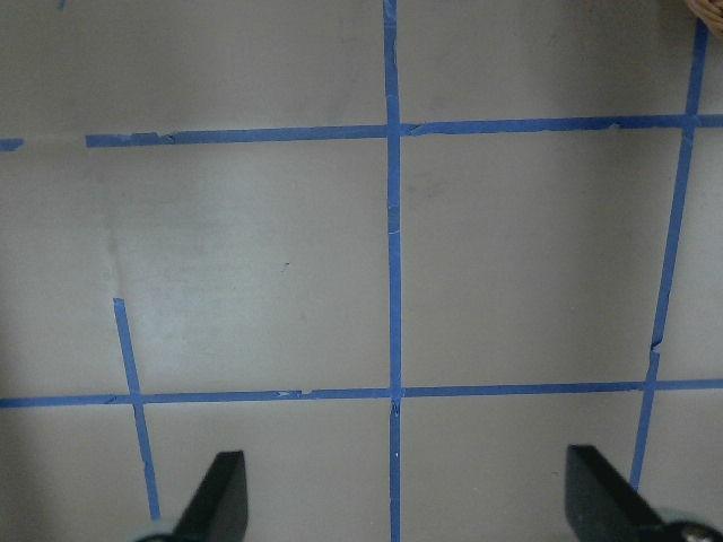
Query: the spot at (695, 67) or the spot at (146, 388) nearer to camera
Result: The spot at (695, 67) is closest.
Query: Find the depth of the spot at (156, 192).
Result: 43.9 centimeters or so.
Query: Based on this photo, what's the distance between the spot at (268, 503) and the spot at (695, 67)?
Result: The distance is about 54.7 centimeters.
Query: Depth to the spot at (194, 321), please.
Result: Roughly 47.4 centimeters from the viewpoint.
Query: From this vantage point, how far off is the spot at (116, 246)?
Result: Estimated at 45.3 centimeters.
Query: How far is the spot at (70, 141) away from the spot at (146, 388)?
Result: Estimated: 23.0 centimeters.
